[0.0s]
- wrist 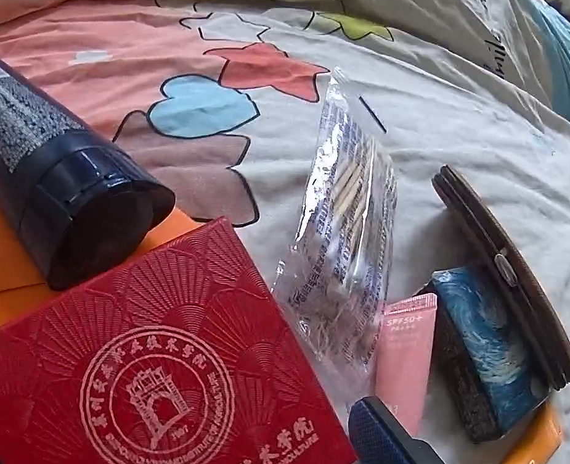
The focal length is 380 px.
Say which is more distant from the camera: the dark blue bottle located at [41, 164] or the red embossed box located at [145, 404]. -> dark blue bottle
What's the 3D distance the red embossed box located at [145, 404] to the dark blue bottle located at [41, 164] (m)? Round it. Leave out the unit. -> 0.07
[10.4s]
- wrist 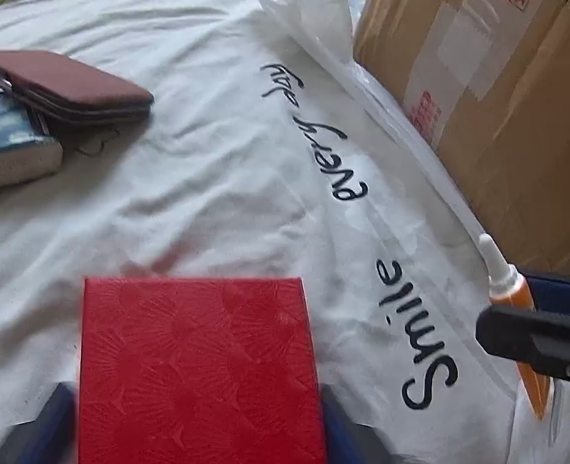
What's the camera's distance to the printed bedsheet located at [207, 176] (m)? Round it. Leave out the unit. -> 0.17
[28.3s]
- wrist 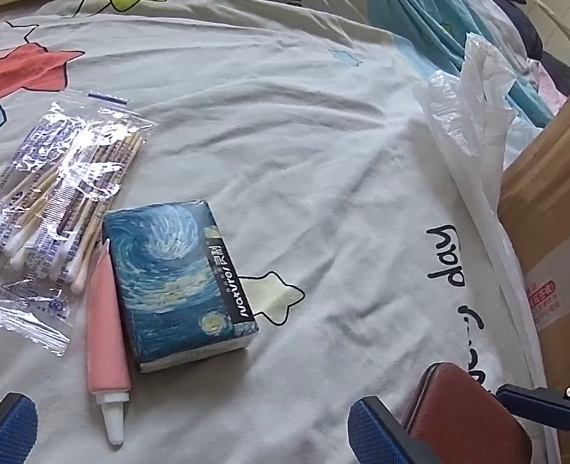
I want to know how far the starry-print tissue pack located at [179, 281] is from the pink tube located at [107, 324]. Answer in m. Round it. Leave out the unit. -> 0.03
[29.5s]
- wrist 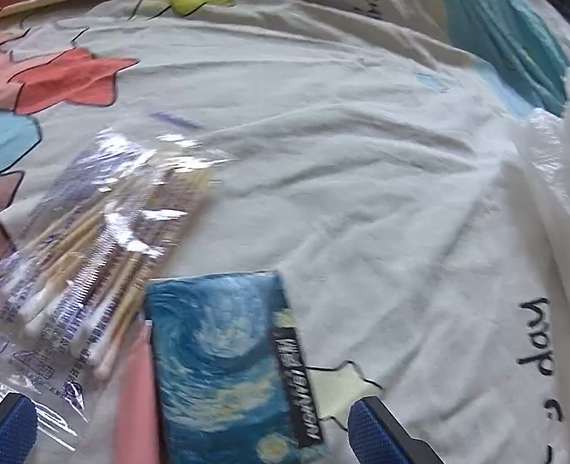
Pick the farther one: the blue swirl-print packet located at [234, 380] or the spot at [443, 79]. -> spot at [443, 79]
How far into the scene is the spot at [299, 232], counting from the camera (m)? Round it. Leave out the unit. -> 0.16
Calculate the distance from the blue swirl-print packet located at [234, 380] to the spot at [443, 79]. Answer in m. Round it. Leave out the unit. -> 0.33
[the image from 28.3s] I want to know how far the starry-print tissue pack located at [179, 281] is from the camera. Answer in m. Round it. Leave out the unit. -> 0.13
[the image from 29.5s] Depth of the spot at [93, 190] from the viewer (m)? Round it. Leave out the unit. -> 0.13
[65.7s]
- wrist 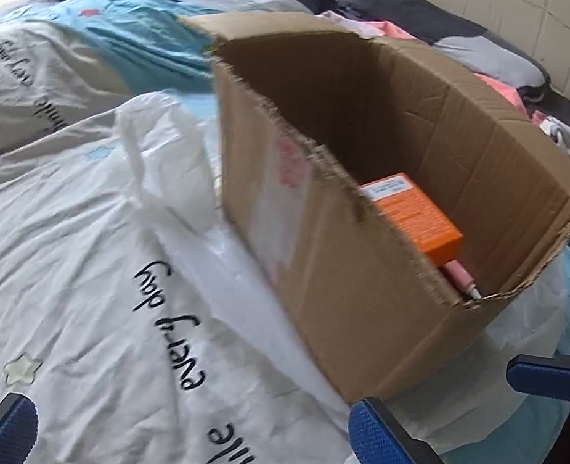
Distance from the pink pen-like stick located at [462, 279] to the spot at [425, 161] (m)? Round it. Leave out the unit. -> 0.11
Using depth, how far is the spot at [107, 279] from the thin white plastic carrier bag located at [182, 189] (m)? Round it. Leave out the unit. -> 0.11
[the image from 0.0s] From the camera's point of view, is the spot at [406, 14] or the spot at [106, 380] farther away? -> spot at [406, 14]
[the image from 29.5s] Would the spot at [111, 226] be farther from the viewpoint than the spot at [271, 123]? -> no
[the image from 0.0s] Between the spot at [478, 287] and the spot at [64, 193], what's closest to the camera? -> spot at [64, 193]
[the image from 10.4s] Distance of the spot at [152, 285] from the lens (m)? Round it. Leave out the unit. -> 0.10
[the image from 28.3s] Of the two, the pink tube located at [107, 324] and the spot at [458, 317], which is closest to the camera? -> pink tube located at [107, 324]
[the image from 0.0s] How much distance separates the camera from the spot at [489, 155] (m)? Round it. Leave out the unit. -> 0.24
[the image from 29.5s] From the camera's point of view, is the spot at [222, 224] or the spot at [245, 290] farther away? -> spot at [222, 224]
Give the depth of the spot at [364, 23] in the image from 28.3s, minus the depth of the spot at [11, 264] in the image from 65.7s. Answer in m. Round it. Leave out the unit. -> 0.14
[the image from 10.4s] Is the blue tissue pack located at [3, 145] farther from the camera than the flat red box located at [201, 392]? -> yes
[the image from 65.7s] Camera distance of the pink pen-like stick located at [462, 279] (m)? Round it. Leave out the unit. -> 0.30
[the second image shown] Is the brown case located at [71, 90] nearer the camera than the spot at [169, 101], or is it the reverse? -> brown case located at [71, 90]
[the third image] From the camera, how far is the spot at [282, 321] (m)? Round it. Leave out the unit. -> 0.16
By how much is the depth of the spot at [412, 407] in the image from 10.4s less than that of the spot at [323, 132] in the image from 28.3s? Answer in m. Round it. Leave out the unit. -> 0.11
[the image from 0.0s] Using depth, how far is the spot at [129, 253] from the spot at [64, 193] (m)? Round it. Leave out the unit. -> 0.03
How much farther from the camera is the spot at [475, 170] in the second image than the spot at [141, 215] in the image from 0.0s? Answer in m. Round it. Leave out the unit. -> 0.11
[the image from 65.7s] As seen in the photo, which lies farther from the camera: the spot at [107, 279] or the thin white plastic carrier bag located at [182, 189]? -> thin white plastic carrier bag located at [182, 189]
